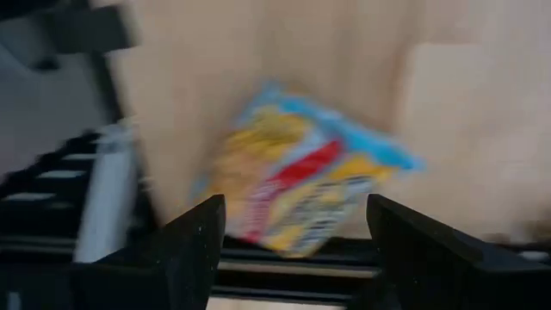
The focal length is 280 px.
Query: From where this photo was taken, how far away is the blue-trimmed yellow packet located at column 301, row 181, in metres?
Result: 0.176
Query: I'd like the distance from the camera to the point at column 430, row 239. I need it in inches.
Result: 2.8
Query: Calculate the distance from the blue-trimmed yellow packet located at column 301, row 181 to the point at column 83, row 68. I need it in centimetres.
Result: 16.2
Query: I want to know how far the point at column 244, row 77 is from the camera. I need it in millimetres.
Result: 186
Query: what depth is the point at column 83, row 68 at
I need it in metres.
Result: 0.184
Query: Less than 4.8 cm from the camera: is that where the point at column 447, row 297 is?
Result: no
